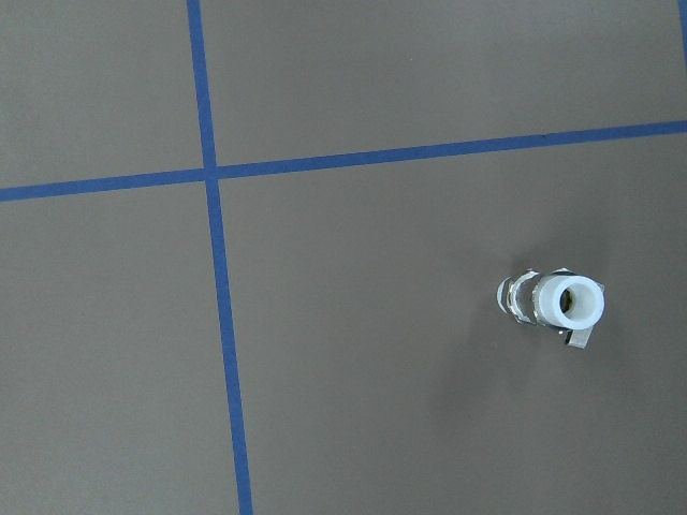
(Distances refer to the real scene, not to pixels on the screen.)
measured distance the point at <486, 283> to the point at <418, 480> ... 7 inches
camera range to the point at <486, 283> ... 16 inches
3D distance between the point at <276, 462> and the point at <405, 473> ... 4 inches
the point at <276, 462> range from camera ... 15 inches
the point at <305, 431> depth (from camera) ... 16 inches
camera depth of the point at <680, 18> ... 16 inches
the point at <418, 480> camera distance ... 16 inches
